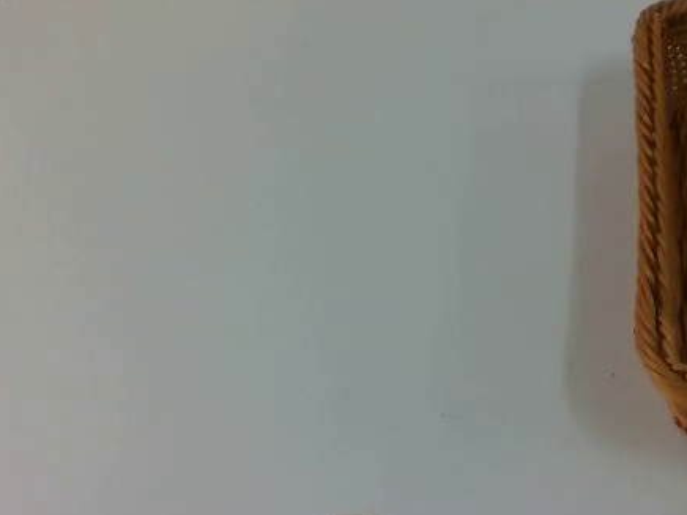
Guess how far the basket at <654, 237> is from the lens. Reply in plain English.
442 mm.
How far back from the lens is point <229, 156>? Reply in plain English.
Looks like 599 mm.
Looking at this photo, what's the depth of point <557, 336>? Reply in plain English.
Estimated at 486 mm.
